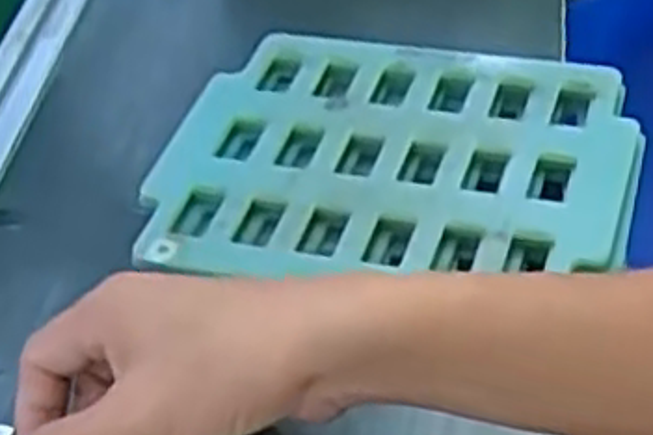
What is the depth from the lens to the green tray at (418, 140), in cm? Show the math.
Edges: (150, 168), (641, 165)
Real size parallel to the image plane ≈ 24.0 cm
Size in pixels = √((641 − 150)² + (168 − 165)²) = 491 px
Focal length ≈ 1100 px
Depth = focal length × real size ÷ size in pixels = 1100 × 24.0 ÷ 491 = 53.8 cm
